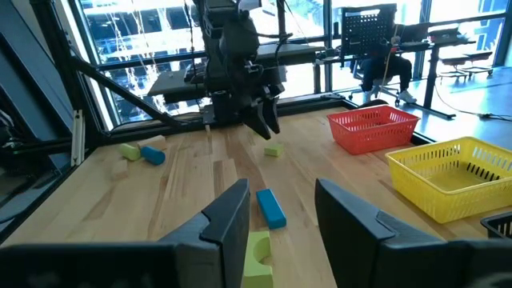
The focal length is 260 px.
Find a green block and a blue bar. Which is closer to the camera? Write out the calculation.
Green block: at (258, 254), depth: about 29.4 cm
Blue bar: at (270, 206), depth: about 36.5 cm
Compare the depths: 29.4 < 36.5
Answer: green block
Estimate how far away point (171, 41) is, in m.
3.051
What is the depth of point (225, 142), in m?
0.635
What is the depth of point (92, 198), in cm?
46.5
